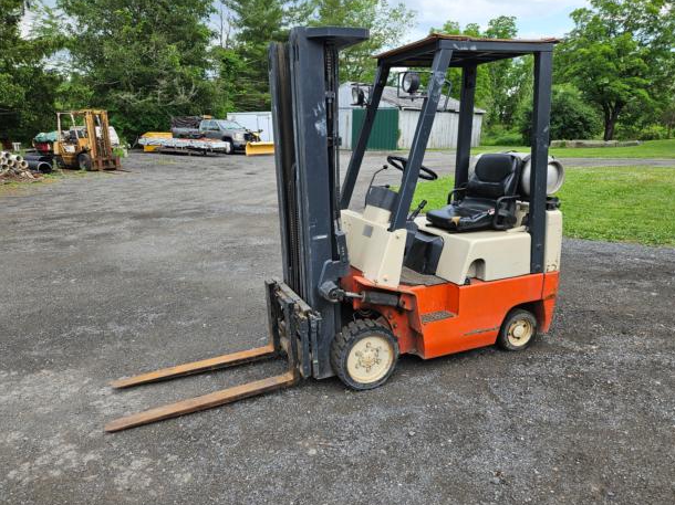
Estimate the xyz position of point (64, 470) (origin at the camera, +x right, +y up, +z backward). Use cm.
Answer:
(-165, -132, -315)

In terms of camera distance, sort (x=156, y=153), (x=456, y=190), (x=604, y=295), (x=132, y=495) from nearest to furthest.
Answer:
(x=132, y=495), (x=456, y=190), (x=604, y=295), (x=156, y=153)

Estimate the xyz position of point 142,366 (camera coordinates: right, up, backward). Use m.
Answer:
(-1.71, -1.00, -4.57)

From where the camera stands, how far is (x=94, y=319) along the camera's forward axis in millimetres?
5656

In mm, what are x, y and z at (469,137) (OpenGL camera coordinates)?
(1298, 1129, -5119)

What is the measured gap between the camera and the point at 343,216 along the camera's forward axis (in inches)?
178

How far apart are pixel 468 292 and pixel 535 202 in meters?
0.92

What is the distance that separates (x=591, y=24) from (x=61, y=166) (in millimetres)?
38653

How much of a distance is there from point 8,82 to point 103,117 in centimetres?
397

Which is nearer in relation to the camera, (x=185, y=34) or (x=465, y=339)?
(x=465, y=339)

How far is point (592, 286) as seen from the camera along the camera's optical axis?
6.55 meters

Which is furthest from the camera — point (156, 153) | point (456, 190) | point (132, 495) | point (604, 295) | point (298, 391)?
point (156, 153)

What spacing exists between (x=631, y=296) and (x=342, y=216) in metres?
3.90

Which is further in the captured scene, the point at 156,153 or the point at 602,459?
the point at 156,153

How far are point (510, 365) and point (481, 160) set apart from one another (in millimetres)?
1824

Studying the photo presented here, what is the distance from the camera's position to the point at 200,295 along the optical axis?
641cm

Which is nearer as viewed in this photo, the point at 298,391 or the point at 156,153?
the point at 298,391

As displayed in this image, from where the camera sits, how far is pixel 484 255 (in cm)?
415

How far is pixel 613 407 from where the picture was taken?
377cm

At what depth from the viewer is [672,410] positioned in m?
3.71

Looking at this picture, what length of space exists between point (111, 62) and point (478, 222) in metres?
35.6

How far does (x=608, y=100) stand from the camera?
39343 millimetres

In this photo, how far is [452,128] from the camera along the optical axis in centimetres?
3893
